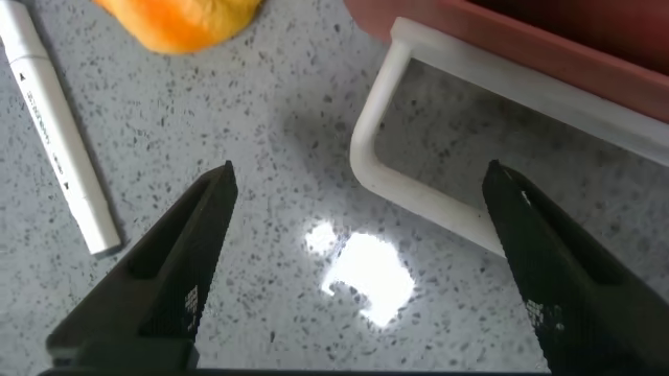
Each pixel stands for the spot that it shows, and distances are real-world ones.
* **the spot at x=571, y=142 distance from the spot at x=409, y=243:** 81 millimetres.
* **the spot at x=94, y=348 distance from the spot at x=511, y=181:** 114 millimetres.
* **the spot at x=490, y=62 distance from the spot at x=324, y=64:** 73 millimetres.
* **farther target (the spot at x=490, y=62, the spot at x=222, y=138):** The spot at x=222, y=138.
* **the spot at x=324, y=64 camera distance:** 158 millimetres.
